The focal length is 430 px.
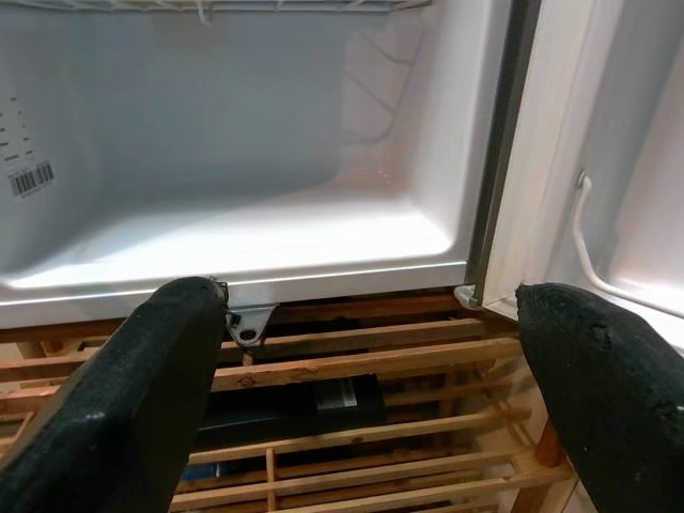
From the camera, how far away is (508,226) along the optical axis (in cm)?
29.3

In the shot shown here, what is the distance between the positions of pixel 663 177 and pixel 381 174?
0.31 meters

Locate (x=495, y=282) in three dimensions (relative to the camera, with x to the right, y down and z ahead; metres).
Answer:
(0.113, 0.025, 0.317)

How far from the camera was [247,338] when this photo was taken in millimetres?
337

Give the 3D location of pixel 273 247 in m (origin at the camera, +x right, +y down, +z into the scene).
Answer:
(-0.059, -0.001, 0.381)

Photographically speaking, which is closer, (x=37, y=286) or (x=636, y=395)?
(x=636, y=395)

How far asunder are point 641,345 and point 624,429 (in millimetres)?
13

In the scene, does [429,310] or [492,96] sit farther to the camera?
[429,310]

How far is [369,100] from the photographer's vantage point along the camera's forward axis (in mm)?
489

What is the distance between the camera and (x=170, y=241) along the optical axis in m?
0.39

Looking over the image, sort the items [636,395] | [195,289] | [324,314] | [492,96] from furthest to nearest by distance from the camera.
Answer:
[324,314], [492,96], [195,289], [636,395]

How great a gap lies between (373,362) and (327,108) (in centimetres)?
30.0

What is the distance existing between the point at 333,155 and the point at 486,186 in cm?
22.6

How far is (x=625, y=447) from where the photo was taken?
0.214 feet

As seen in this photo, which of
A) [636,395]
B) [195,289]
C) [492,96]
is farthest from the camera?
[492,96]

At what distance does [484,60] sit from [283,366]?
25.4 centimetres

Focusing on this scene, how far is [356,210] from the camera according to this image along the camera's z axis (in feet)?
1.48

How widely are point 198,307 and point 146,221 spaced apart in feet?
1.25

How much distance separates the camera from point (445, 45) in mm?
347

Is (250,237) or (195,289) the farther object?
(250,237)

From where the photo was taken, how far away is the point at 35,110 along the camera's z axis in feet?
1.21

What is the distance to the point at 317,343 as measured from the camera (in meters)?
0.33

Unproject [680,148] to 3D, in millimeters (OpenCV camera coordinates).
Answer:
(173, -51, 220)
